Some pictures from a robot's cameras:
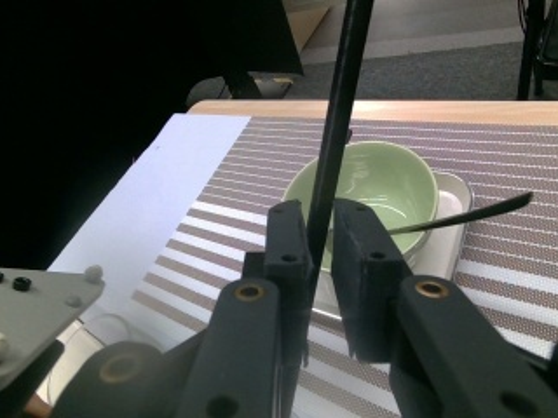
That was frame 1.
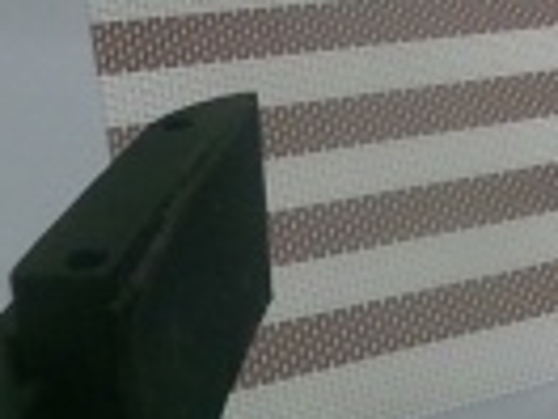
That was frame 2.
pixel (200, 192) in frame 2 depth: 0.085 meters
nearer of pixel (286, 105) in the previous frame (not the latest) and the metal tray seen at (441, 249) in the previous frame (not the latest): the metal tray seen at (441, 249) in the previous frame (not the latest)
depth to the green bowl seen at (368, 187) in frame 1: 0.329 meters
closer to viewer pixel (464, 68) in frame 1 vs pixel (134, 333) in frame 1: pixel (134, 333) in frame 1
